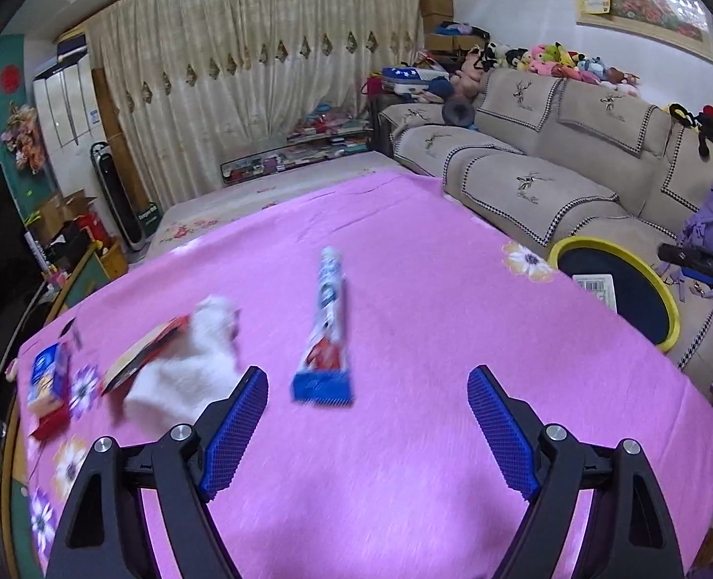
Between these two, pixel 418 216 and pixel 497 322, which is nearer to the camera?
pixel 497 322

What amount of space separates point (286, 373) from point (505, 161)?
53.08 inches

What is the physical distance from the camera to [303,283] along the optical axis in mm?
265

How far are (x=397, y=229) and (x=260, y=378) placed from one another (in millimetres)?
241

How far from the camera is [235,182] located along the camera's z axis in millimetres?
2151

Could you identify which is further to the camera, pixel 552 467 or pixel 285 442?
pixel 285 442

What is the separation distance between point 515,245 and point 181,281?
0.356 meters

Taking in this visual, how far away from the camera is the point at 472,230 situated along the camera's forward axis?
0.996 feet

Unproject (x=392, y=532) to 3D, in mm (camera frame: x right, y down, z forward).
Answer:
(18, 125, 115)

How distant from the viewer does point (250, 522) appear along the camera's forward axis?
12.1 cm

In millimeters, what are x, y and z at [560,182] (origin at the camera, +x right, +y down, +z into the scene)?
(818, -435, 942)

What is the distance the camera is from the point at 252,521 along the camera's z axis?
12.1 centimetres

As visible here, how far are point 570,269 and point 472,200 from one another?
1.035m

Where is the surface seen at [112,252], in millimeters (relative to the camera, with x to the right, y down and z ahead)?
(-1699, -264, 1554)

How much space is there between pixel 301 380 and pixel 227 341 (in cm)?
6.8

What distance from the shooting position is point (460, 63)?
5.775ft

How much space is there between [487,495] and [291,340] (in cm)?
17.1

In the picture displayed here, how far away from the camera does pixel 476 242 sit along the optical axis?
29.0 centimetres

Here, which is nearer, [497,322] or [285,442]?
[285,442]

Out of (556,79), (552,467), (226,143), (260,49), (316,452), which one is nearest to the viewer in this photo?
(552,467)

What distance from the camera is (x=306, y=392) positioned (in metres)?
0.181

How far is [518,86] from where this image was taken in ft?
4.434

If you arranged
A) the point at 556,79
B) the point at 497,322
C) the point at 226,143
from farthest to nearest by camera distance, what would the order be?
the point at 226,143 → the point at 556,79 → the point at 497,322
